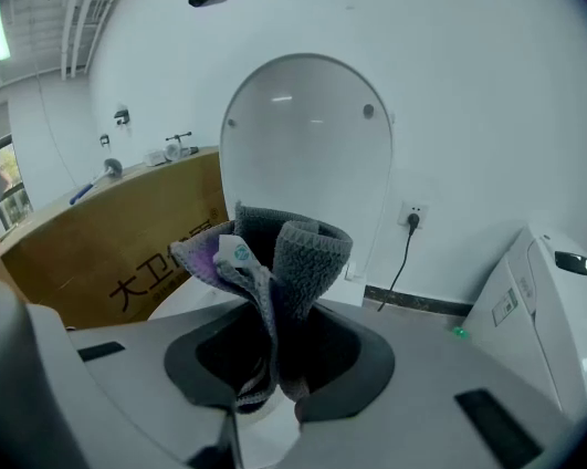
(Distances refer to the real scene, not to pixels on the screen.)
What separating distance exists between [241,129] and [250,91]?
8.1cm

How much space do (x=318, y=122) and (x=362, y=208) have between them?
163mm

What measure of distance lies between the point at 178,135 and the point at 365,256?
0.88m

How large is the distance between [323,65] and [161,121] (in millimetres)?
1022

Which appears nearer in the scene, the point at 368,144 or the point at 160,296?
the point at 368,144

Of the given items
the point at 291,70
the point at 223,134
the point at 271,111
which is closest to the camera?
the point at 291,70

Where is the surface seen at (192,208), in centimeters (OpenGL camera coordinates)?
(-28.4, 6.9, -42.0)

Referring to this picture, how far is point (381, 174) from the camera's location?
0.759ft

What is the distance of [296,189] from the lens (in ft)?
1.04

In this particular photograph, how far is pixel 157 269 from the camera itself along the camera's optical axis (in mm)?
354

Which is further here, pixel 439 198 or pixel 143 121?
pixel 143 121

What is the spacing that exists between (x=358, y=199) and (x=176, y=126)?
95.0cm

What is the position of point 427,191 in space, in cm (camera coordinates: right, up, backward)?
(38.7, 11.3, -39.9)

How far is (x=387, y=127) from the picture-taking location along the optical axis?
19.7 centimetres

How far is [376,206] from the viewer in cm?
25.8

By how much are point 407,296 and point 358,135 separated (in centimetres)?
65.9

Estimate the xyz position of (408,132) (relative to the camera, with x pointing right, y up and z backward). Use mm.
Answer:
(309, 261, -343)

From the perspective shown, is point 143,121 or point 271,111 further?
point 143,121

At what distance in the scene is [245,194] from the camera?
366mm

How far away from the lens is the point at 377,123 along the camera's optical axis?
0.20 m

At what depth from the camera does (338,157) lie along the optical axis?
253 millimetres

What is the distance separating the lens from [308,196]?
31.1 centimetres

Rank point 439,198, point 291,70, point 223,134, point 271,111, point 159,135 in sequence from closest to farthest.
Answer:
1. point 291,70
2. point 271,111
3. point 223,134
4. point 439,198
5. point 159,135
